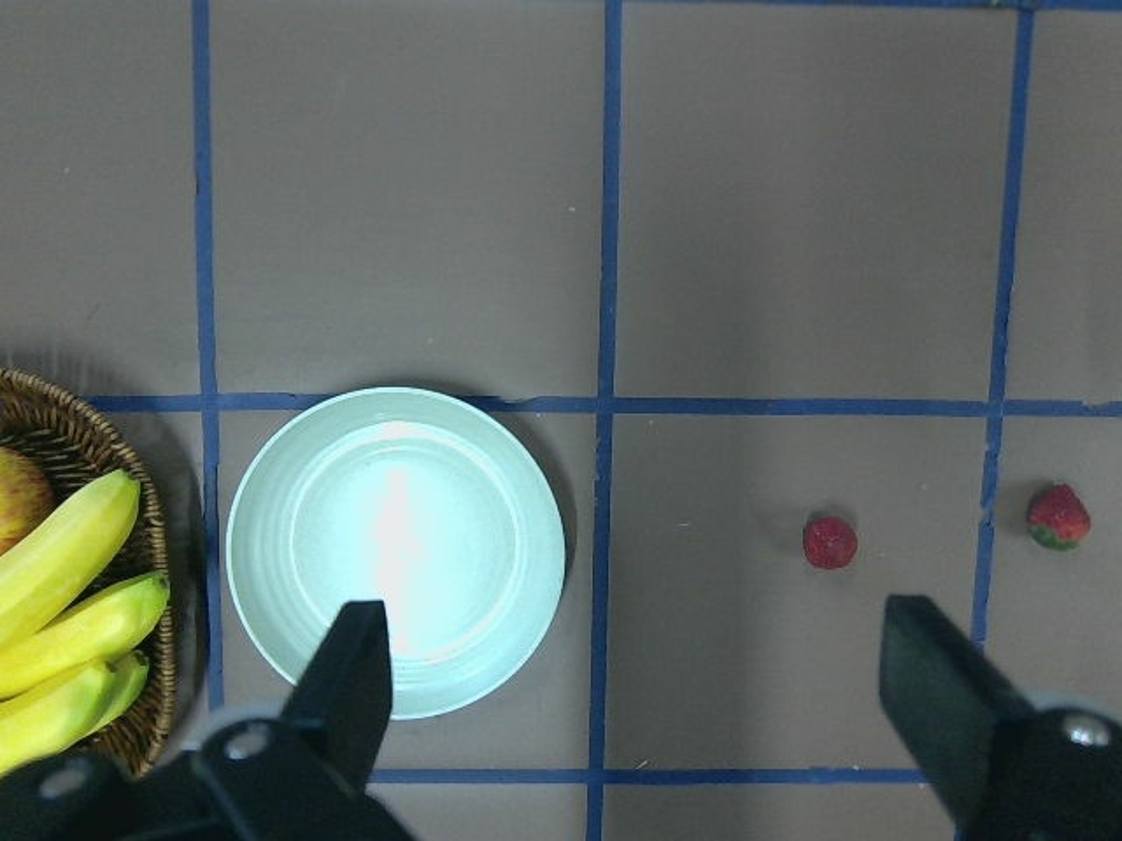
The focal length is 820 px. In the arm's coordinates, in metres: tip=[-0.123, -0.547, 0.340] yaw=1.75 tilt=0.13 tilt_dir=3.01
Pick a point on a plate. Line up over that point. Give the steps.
Plate: at (391, 494)
Going straight down, the gripper lands at: (586, 433)
Error right in the picture ≈ -0.118 m
Error up in the picture ≈ -0.035 m
Picture right, in the arm's axes = (cos(yaw), sin(yaw)) = (cos(1.75), sin(1.75)) = (-0.178, 0.984)
Picture up, in the arm's axes = (-sin(yaw), cos(yaw)) = (-0.984, -0.178)
Move = error right × picture right + error up × picture up = -0.118 × (-0.178, 0.984) + (-0.035) × (-0.984, -0.178) = (0.055, -0.110) m
Goal = tip + move = (-0.123, -0.547) + (0.055, -0.110) = (-0.068, -0.657) m
Length of the move = √(0.055² + (-0.110)²) = 0.123 m
Already lined up (within 0.02 m)? 0.123 ≥ 0.02, so no
